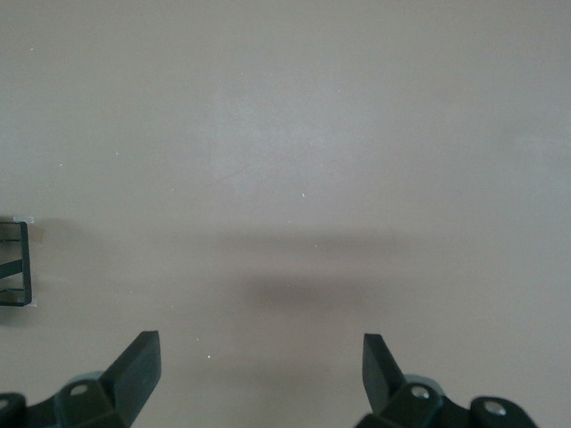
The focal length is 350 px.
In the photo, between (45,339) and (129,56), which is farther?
(45,339)

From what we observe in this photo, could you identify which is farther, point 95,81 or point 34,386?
point 34,386

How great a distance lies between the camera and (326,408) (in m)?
0.558

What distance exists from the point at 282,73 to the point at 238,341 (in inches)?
16.40

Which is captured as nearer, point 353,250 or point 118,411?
point 118,411

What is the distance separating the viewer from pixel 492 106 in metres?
0.505

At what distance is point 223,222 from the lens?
52.7 cm

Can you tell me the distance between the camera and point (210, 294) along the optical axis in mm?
539

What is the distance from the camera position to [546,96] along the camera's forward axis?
50.3 cm

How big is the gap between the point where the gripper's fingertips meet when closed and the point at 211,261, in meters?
0.385

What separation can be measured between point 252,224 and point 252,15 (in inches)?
11.95

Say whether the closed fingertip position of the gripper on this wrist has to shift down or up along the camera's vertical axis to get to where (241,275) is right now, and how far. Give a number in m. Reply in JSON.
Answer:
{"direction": "down", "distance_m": 0.033}

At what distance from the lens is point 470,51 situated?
0.497 metres

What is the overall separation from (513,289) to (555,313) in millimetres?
79

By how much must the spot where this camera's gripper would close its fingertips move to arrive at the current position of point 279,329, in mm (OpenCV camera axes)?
(-2, 120, 381)

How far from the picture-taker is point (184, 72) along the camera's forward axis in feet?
1.650

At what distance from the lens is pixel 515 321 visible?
540 mm

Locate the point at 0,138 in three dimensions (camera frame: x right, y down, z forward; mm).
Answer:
(-432, -116, 515)

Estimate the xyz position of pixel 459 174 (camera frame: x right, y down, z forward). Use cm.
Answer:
(25.9, -6.2, 51.6)

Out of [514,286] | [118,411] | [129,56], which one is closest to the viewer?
[118,411]

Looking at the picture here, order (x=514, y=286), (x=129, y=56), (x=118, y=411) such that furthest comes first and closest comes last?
(x=514, y=286) → (x=129, y=56) → (x=118, y=411)

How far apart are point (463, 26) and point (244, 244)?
45.2 cm

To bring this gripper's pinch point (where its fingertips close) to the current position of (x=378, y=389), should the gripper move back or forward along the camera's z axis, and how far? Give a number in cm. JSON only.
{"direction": "back", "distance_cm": 4.0}

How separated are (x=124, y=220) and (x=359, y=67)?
0.421 m

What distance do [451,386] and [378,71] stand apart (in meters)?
0.507

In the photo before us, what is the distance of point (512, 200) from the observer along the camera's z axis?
0.520 m

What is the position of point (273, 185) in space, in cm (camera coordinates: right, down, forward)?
(-2.2, -4.6, 52.0)
